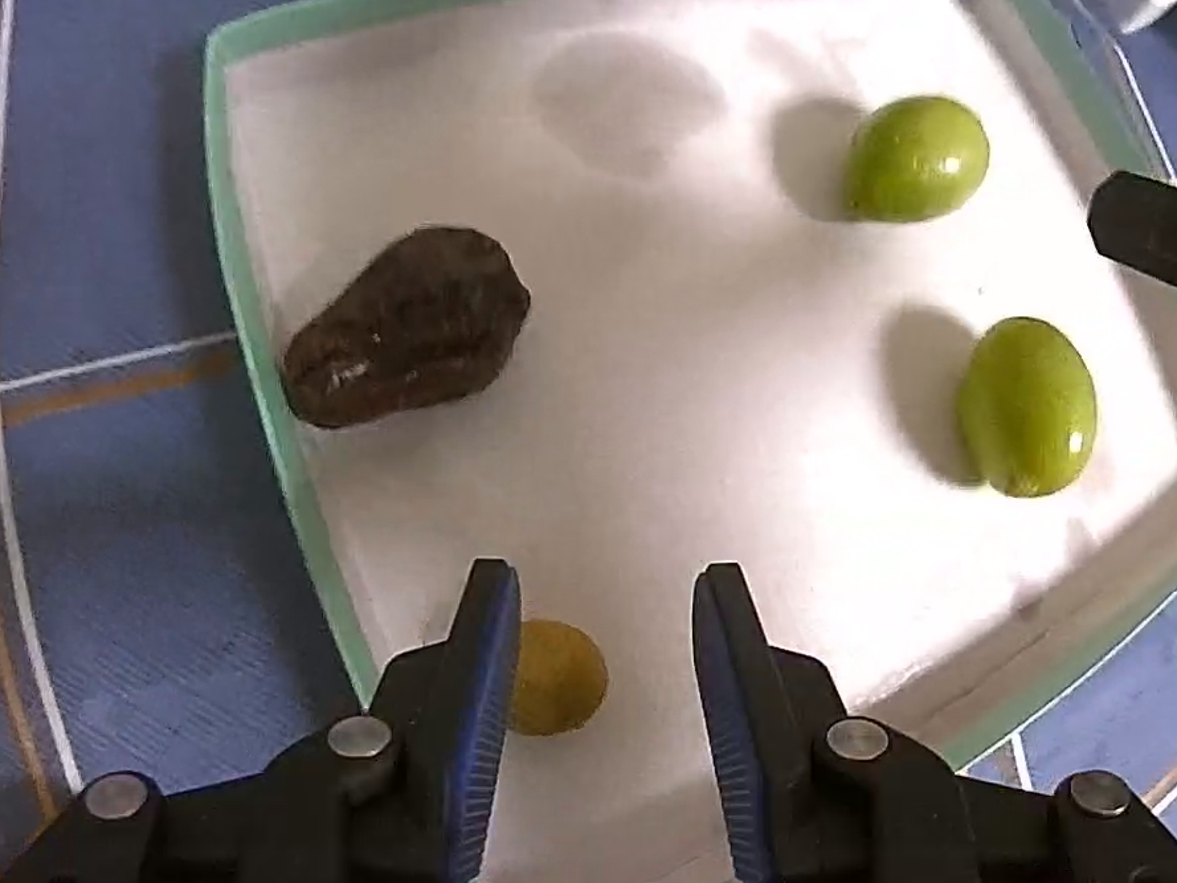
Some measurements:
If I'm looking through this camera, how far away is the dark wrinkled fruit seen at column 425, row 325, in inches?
6.4 inches
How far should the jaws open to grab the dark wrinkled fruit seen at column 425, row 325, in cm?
3.4 centimeters
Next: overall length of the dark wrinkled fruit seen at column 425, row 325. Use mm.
53 millimeters
